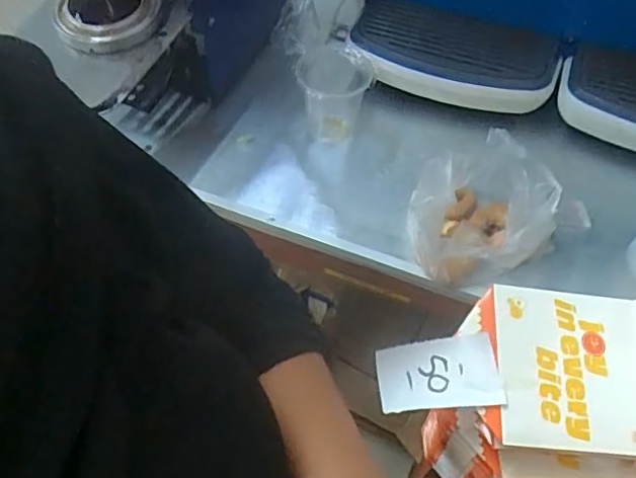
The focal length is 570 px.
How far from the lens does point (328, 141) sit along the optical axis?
73.8cm

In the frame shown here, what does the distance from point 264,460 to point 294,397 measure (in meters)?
0.048

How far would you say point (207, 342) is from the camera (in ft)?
0.949

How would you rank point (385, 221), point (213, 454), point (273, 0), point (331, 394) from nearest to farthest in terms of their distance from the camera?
point (213, 454), point (331, 394), point (385, 221), point (273, 0)

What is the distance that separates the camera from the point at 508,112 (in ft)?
2.362

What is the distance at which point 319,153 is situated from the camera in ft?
2.341

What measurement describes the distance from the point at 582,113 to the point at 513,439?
1.495 feet

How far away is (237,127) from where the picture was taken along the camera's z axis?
77.1 centimetres

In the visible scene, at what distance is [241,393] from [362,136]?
1.601ft

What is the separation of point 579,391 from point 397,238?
1.026 ft

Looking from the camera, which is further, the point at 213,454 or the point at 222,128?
the point at 222,128

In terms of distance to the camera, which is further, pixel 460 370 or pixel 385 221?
pixel 385 221

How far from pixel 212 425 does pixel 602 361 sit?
0.271m

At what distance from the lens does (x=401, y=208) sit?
0.684 m

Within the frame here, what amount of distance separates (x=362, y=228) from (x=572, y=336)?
31.5 centimetres

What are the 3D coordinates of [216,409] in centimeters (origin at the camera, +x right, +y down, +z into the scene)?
(-4.9, 8.2, 27.3)

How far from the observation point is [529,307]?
0.397m

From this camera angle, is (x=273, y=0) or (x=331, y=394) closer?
(x=331, y=394)

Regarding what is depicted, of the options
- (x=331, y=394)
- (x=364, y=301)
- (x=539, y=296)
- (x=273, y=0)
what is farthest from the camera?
(x=364, y=301)

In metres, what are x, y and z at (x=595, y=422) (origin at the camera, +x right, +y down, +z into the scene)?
(0.181, 0.120, 0.371)

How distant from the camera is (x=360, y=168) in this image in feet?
2.333

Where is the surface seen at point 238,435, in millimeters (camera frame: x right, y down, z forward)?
(-40, 98, 283)

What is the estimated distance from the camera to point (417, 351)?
1.275 feet
